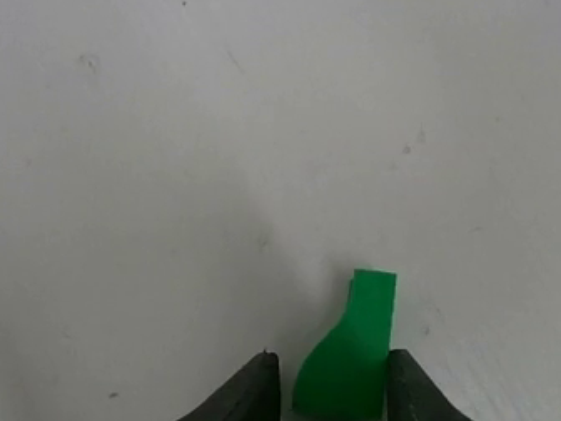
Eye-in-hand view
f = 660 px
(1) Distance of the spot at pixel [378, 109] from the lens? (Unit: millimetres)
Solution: around 164 millimetres
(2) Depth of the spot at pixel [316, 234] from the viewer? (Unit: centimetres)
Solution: around 15.7 centimetres
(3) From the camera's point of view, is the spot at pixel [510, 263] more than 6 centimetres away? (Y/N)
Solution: Y
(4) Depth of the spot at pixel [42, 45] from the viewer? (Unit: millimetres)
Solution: around 171 millimetres
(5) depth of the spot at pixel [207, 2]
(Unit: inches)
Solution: around 6.8 inches
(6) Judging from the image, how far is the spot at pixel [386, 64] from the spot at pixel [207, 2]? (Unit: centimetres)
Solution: around 4.7 centimetres
